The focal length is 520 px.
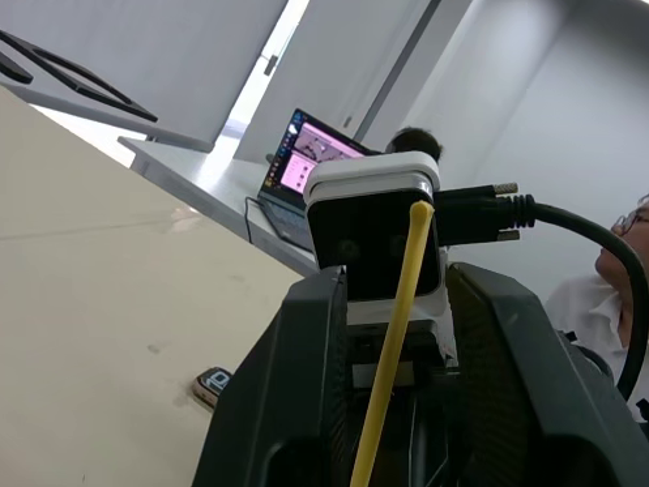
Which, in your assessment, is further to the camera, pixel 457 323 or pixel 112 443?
pixel 112 443

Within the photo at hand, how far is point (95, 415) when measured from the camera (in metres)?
0.283

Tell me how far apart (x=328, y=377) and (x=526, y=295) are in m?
0.033

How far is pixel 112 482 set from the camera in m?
0.250

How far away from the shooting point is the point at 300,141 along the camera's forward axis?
1.361 meters

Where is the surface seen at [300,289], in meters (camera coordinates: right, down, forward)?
(-0.004, 0.008, 0.085)

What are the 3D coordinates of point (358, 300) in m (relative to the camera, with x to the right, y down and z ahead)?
(0.012, 0.020, 0.182)

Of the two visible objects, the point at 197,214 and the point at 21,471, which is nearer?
the point at 21,471

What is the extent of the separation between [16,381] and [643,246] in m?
0.984

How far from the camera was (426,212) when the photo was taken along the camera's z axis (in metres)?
0.127

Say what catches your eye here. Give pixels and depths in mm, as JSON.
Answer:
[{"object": "yellow strap", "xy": [381, 388], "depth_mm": 106}]

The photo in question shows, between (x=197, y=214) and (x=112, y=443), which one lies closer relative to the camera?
(x=112, y=443)

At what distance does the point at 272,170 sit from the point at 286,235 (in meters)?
0.324

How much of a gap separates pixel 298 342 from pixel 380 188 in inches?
3.85

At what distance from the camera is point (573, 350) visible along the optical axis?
6.6 centimetres

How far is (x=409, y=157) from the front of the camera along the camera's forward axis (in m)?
0.167

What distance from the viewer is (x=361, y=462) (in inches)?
3.95

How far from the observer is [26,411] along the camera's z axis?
263mm
